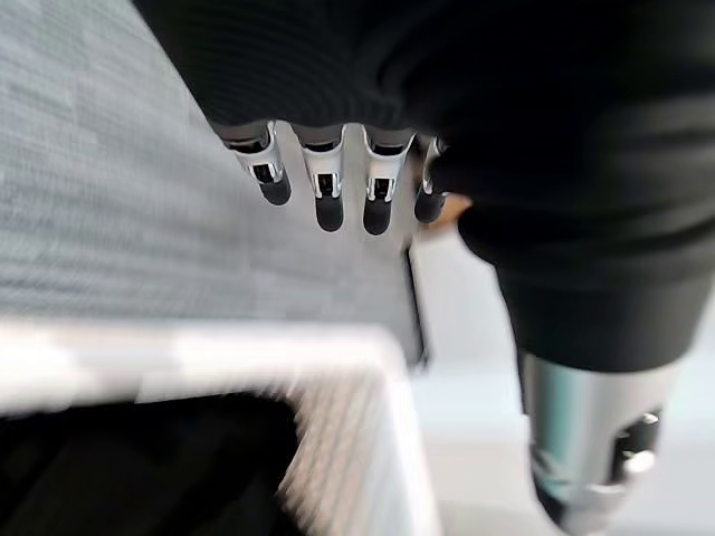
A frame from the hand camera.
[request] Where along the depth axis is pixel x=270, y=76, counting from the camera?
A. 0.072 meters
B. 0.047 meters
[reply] A
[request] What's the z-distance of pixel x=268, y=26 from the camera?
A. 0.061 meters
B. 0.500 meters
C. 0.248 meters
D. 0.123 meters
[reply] A
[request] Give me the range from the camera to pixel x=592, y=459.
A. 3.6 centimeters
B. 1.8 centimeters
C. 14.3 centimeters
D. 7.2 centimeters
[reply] D
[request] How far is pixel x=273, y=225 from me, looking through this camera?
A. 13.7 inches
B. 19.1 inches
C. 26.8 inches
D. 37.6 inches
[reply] D
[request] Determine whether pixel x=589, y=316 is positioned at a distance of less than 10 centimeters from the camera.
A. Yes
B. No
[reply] A
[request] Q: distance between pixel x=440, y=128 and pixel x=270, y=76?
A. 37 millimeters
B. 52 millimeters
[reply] A
